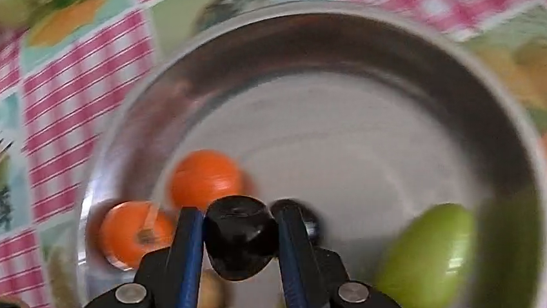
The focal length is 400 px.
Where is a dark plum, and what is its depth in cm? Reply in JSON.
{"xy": [241, 242], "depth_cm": 11.6}
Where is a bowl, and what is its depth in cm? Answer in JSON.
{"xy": [335, 22], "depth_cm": 19.3}
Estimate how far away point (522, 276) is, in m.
0.127
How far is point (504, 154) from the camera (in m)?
0.149
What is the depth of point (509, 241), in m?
0.142
